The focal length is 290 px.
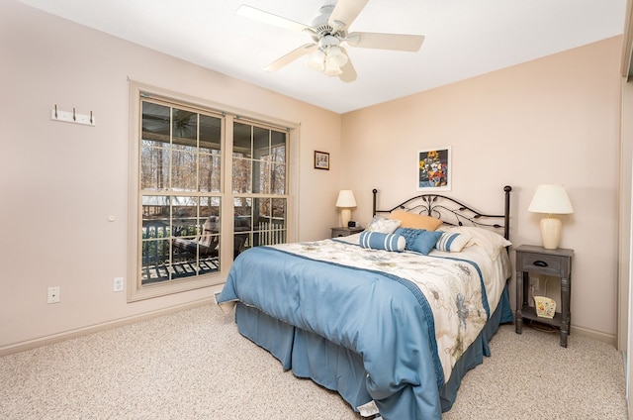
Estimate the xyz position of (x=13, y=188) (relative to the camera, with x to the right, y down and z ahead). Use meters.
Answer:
(-2.28, -0.16, 2.19)

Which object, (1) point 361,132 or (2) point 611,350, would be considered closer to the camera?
(2) point 611,350

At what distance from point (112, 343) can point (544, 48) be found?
15.0 feet

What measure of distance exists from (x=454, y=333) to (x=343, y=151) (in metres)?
3.49

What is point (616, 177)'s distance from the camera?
2445 millimetres

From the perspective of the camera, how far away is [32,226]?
7.43 feet

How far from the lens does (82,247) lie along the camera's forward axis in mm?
2488

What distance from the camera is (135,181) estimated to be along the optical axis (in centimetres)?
278

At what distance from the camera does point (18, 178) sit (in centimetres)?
221

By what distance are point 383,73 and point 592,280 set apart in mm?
2815

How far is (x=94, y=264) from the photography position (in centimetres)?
255

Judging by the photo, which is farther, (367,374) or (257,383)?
(257,383)

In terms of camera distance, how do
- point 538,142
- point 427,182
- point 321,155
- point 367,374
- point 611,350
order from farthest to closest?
point 321,155 → point 427,182 → point 538,142 → point 611,350 → point 367,374

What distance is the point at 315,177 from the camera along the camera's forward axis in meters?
4.38

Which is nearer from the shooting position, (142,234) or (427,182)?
(142,234)

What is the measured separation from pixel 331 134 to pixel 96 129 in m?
3.04

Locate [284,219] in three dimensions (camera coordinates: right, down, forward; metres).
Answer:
(-0.46, 0.13, 4.17)

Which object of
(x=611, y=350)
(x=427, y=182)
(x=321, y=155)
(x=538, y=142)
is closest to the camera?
(x=611, y=350)

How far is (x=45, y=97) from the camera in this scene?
2.30m

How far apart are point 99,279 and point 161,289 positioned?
0.56 m

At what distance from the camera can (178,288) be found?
311cm

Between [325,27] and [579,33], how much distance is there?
7.22 ft

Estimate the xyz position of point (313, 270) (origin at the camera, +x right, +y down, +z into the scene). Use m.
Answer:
(-0.02, 0.40, 1.91)
